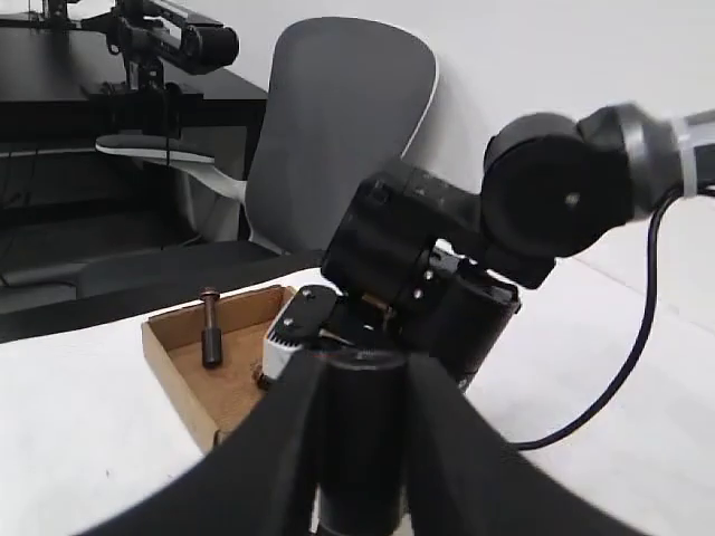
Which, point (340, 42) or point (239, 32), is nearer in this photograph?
point (340, 42)

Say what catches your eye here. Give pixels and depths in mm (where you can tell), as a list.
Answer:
- cardboard box (179,374)
- grey chair (336,135): 1078 mm
- black sleeve (358,457): 100 mm
- white bench (77,448): 412 mm

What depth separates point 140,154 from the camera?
47.32 inches

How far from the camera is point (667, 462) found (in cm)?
49.6

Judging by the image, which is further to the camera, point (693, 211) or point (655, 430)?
point (693, 211)

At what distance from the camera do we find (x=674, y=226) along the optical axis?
0.745 m

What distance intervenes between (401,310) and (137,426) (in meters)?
0.260

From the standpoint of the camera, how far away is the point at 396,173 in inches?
12.38

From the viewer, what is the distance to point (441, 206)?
0.992 feet

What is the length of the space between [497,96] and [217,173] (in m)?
0.723

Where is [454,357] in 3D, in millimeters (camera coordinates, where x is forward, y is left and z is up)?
(297, -51, -61)

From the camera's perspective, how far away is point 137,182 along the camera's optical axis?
2303 millimetres

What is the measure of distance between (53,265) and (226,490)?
2.018 metres

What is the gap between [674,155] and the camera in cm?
27.5

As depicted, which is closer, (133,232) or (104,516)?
(104,516)

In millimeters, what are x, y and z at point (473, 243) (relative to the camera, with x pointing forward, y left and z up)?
(301, -62, 0)

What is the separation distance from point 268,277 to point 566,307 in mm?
385

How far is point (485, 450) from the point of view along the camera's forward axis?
79 mm
